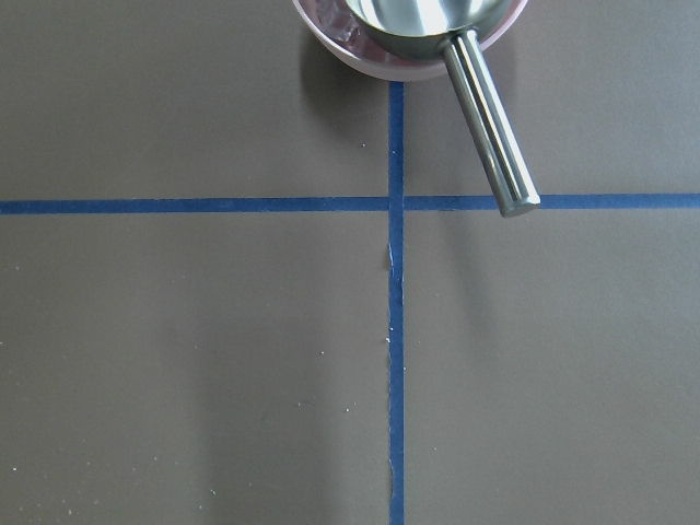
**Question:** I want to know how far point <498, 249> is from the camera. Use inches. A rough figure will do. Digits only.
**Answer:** 14

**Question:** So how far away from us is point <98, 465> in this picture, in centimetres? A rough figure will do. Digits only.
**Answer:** 36

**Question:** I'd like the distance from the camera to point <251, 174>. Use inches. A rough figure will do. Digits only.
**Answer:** 14

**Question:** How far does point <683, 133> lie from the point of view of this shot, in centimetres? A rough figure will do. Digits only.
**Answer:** 35

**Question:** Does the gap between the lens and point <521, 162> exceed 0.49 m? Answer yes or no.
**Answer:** No.

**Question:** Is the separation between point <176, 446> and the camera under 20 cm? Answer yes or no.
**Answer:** No.

